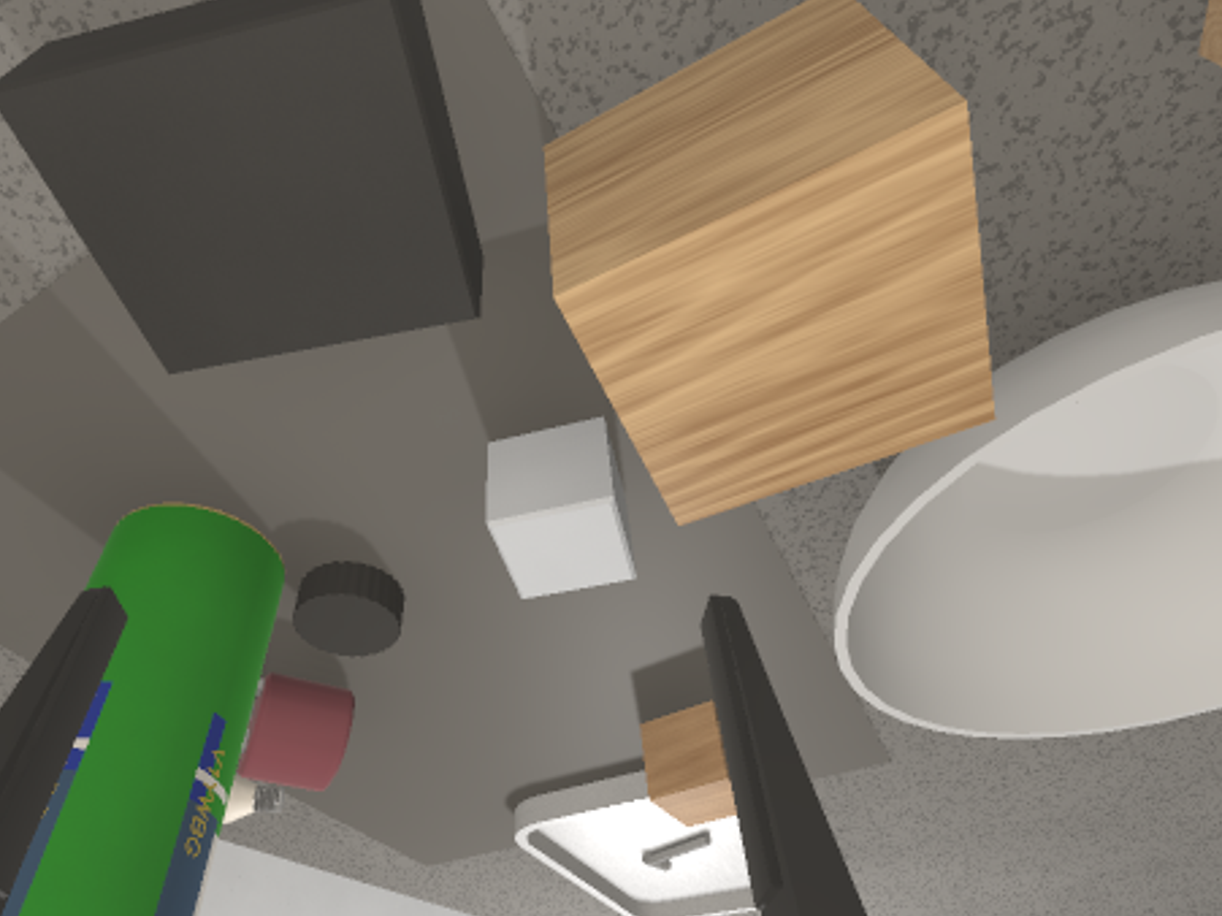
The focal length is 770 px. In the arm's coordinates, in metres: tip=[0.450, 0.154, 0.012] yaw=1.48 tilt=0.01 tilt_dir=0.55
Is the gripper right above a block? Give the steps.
Block: pixel (776, 258)
Spot straight below the gripper: (445, 308)
Error right in the image ~ 0.052 m
Error up in the image ~ 0.027 m
Image right, in the arm's axes = (cos(yaw), sin(yaw)) = (cos(1.48), sin(1.48)) = (0.091, 0.996)
Image up, in the arm's axes = (-sin(yaw), cos(yaw)) = (-0.996, 0.091)
Move = error right * image right + error up * image up = 0.052 * (0.091, 0.996) + 0.027 * (-0.996, 0.091) = (-0.022, 0.054) m
Goal = tip + move = (0.450, 0.154) + (-0.022, 0.054) = (0.428, 0.208) m
Length of the move = sqrt((-0.022)**2 + 0.054**2) = 0.058 m
Lined up (within 0.02 m)? 0.058 >= 0.02, so no
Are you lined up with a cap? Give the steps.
Cap: pixel (348, 608)
Spot straight below the gripper: (445, 308)
Error right in the image ~ -0.039 m
Error up in the image ~ -0.115 m
Image right, in the arm's axes = (cos(yaw), sin(yaw)) = (cos(1.48), sin(1.48)) = (0.091, 0.996)
Image up, in the arm's axes = (-sin(yaw), cos(yaw)) = (-0.996, 0.091)
Move = error right * image right + error up * image up = -0.039 * (0.091, 0.996) + (-0.115) * (-0.996, 0.091) = (0.111, -0.049) m
Goal = tip + move = (0.450, 0.154) + (0.111, -0.049) = (0.561, 0.105) m
Length of the move = sqrt(0.111**2 + (-0.049)**2) = 0.121 m
Lined up (within 0.02 m)? 0.121 >= 0.02, so no
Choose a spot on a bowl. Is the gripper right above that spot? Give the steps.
Bowl: pixel (1133, 521)
Spot straight below the gripper: (445, 308)
Error right in the image ~ 0.199 m
Error up in the image ~ -0.083 m
Image right, in the arm's axes = (cos(yaw), sin(yaw)) = (cos(1.48), sin(1.48)) = (0.091, 0.996)
Image up, in the arm's axes = (-sin(yaw), cos(yaw)) = (-0.996, 0.091)
Move = error right * image right + error up * image up = 0.199 * (0.091, 0.996) + (-0.083) * (-0.996, 0.091) = (0.101, 0.191) m
Goal = tip + move = (0.450, 0.154) + (0.101, 0.191) = (0.551, 0.345) m
Length of the move = sqrt(0.101**2 + 0.191**2) = 0.216 m
Lined up (within 0.02 m)? 0.216 >= 0.02, so no
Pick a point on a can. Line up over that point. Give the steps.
Can: pixel (134, 800)
Spot straight below the gripper: (445, 308)
Error right in the image ~ -0.070 m
Error up in the image ~ -0.083 m
Image right, in the arm's axes = (cos(yaw), sin(yaw)) = (cos(1.48), sin(1.48)) = (0.091, 0.996)
Image up, in the arm's axes = (-sin(yaw), cos(yaw)) = (-0.996, 0.091)
Move = error right * image right + error up * image up = -0.070 * (0.091, 0.996) + (-0.083) * (-0.996, 0.091) = (0.076, -0.077) m
Goal = tip + move = (0.450, 0.154) + (0.076, -0.077) = (0.526, 0.077) m
Length of the move = sqrt(0.076**2 + (-0.077)**2) = 0.108 m
Lined up to begin with (within 0.02 m)? 0.108 >= 0.02, so no
